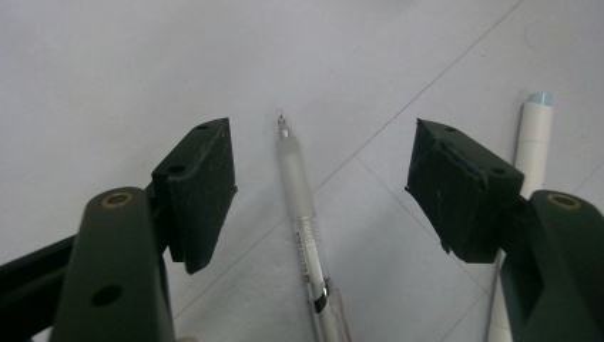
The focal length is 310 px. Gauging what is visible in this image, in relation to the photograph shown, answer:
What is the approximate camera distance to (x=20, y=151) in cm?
15.5

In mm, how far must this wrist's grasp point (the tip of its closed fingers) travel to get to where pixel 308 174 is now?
50

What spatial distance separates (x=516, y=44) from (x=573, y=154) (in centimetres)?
6.7

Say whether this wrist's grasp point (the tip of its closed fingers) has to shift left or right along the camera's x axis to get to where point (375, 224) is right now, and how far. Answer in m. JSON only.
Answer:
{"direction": "right", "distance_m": 0.032}

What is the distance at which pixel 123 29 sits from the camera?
16.8 cm

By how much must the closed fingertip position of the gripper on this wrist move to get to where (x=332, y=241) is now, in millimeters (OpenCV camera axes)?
(10, 39, 45)

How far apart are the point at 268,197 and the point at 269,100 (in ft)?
0.168

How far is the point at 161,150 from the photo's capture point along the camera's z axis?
0.157m

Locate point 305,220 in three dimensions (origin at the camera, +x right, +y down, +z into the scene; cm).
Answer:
(0.2, 2.4, 15.1)

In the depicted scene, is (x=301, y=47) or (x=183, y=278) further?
(x=301, y=47)

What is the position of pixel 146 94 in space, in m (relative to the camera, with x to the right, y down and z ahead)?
(-0.082, -0.040, 0.162)

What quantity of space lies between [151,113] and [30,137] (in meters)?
0.061

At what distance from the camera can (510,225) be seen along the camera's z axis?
7.7 centimetres

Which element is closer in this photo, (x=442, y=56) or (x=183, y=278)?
(x=183, y=278)

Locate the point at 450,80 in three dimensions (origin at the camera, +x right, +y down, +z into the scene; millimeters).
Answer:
(81, -49, 168)

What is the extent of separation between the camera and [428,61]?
169 millimetres

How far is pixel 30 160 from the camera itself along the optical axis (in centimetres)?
15.4

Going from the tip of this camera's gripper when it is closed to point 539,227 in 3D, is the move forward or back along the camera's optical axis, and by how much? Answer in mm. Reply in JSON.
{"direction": "back", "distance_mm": 40}

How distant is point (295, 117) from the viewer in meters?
0.162

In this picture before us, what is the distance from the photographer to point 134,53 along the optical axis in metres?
0.166

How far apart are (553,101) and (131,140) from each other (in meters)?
0.225

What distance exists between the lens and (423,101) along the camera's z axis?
0.166 meters

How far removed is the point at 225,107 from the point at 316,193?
0.214 feet

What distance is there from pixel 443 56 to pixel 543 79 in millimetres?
56
